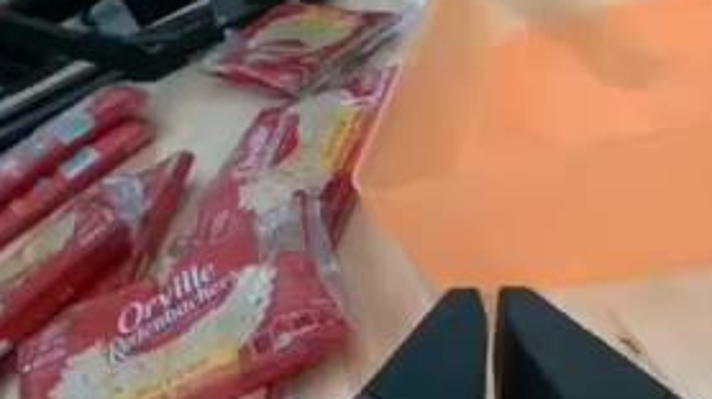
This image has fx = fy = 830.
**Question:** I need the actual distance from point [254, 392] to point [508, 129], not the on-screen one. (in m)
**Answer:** 0.188 meters.

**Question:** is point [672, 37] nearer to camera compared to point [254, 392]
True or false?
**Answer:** False.

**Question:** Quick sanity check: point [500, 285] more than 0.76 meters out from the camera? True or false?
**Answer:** False.

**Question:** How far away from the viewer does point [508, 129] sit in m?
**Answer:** 0.429 meters.

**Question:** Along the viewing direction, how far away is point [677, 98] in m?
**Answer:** 0.387 meters.

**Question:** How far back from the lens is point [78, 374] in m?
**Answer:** 0.390 meters.

